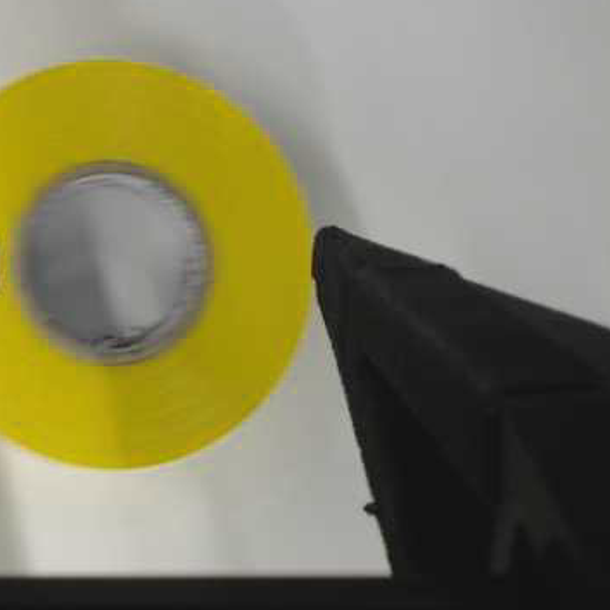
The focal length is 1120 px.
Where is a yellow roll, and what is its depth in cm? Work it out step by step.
Location: (66, 118)
Edges: (44, 72), (193, 450)
Apparent size = sqrt((193 - 44)^2 + (450 - 72)^2) = 406 px
Real size: about 7.6 cm
Depth = focal length * real size / apparent size = 1120 * 7.6 / 406 = 21.0 cm
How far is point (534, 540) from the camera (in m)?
0.085
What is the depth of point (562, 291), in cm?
24.1
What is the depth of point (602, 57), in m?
0.247
